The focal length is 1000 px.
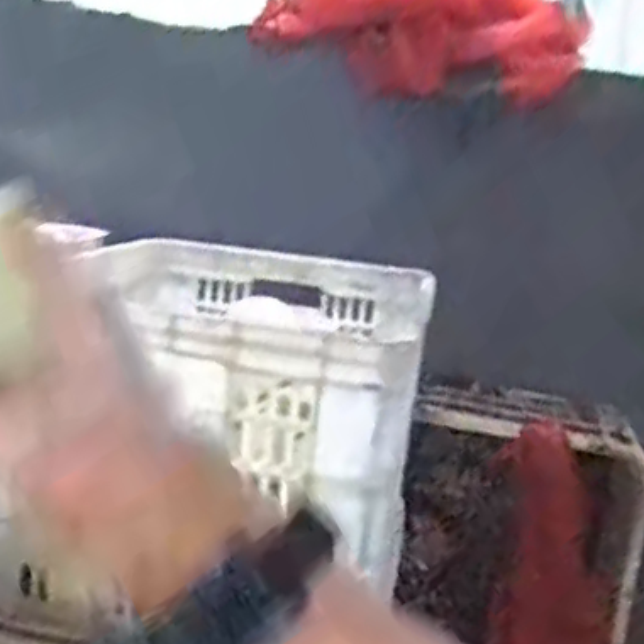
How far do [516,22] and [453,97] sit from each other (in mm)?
164

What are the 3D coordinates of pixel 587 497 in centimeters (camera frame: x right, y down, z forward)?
(33.3, 22.1, 128.4)

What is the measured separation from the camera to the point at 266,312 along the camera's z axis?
1054 millimetres

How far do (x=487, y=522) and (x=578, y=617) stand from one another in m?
0.174

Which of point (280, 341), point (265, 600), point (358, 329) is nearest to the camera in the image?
point (265, 600)

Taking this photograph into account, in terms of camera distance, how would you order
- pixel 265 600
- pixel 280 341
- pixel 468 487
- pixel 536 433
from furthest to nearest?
pixel 468 487 → pixel 536 433 → pixel 280 341 → pixel 265 600

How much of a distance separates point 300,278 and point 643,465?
488 millimetres

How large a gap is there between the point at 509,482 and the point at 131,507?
110.7 cm

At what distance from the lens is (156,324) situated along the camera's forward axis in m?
0.718

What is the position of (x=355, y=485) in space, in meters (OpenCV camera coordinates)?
(0.024, 0.119, 0.730)

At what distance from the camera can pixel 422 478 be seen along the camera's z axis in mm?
1515

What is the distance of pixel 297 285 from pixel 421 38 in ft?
1.728

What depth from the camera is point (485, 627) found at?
1.532 metres

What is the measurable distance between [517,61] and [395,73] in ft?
0.647

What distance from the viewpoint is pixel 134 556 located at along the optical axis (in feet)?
1.093

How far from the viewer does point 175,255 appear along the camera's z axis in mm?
1192

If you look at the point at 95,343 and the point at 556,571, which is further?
the point at 556,571

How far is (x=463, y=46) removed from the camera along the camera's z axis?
1467 mm

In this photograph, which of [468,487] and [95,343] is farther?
[468,487]

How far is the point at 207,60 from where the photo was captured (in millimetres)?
1694

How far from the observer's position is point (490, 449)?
4.572ft

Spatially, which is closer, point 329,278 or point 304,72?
point 329,278

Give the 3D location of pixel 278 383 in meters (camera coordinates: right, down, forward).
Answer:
(-0.031, 0.045, 0.719)
